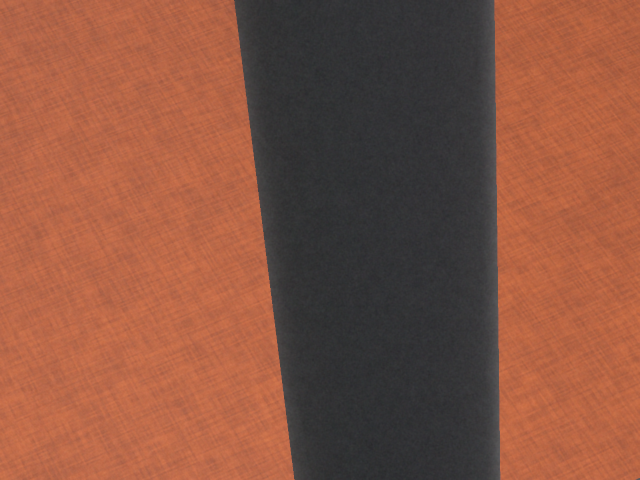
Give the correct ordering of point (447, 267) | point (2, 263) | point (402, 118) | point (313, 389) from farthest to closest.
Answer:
point (2, 263) → point (313, 389) → point (447, 267) → point (402, 118)

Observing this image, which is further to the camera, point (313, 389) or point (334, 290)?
point (313, 389)

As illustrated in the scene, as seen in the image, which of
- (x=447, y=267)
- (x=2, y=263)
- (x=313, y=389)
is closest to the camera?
(x=447, y=267)

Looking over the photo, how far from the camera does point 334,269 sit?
61.3 centimetres

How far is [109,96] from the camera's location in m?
2.29

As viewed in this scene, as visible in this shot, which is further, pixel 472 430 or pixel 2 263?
pixel 2 263

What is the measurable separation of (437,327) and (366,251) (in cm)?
4.6

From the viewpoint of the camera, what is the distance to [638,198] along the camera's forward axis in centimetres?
217.9

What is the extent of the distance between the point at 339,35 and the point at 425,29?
2.6 centimetres

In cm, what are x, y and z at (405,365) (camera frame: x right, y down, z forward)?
(3.0, 4.3, 64.1)

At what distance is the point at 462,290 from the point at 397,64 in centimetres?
10.6

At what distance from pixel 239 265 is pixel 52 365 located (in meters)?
0.24

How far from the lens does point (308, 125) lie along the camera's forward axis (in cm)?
57.6

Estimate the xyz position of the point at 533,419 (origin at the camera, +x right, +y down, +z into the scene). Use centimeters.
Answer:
(22.9, 19.3, 198.6)

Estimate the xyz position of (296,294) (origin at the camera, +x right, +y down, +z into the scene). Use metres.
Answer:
(-0.008, 0.019, 0.634)

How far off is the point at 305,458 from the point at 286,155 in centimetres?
15.4

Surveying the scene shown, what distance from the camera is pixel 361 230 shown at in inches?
23.59

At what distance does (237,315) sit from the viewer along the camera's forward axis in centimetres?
207.5

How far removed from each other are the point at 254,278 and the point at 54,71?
0.42 metres

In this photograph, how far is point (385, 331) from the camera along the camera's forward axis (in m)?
0.63

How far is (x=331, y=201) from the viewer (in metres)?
0.59

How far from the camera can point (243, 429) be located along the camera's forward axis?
6.496 feet

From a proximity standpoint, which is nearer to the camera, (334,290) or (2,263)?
(334,290)
